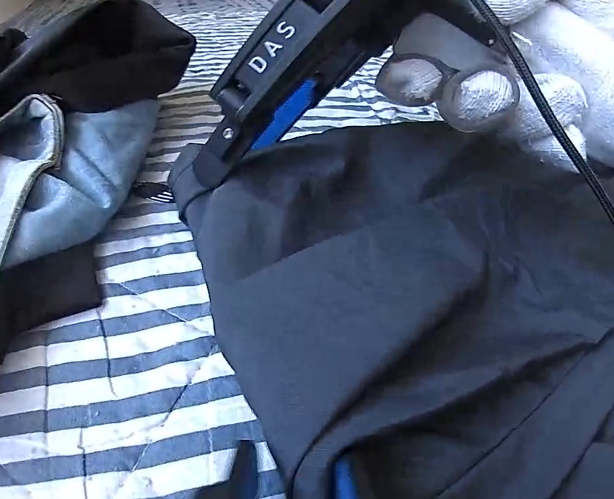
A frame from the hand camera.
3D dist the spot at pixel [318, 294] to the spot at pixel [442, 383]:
5.4 centimetres
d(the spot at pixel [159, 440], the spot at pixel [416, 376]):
10.0 centimetres
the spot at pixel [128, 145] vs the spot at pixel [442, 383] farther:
The spot at pixel [128, 145]
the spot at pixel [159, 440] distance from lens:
14.1 centimetres
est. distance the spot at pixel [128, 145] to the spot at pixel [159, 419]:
17.4 centimetres
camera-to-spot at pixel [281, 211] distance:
17.3 centimetres
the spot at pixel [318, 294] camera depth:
14.8 centimetres
